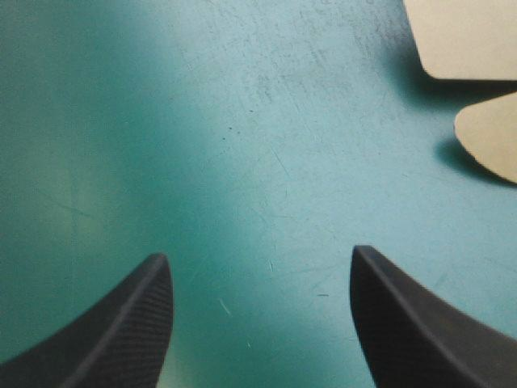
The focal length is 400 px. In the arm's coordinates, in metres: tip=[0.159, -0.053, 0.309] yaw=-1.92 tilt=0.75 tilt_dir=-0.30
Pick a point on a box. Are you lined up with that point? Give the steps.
Box: pixel (472, 36)
Spot straight below the gripper: (275, 317)
Error right in the picture ≈ 0.220 m
Error up in the picture ≈ 0.270 m
Picture right, in the arm's axes = (cos(yaw), sin(yaw)) = (cos(-1.92), sin(-1.92)) = (-0.342, -0.940)
Picture up, in the arm's axes = (-sin(yaw), cos(yaw)) = (0.940, -0.342)
Move = error right · picture right + error up · picture up = 0.220 · (-0.342, -0.940) + 0.270 · (0.940, -0.342) = (0.179, -0.299) m
Target = tip + move = (0.159, -0.053) + (0.179, -0.299) = (0.338, -0.352) m
Distance to move = √(0.179² + (-0.299)²) = 0.348 m
Lined up (within 0.02 m)? 0.348 ≥ 0.02, so no
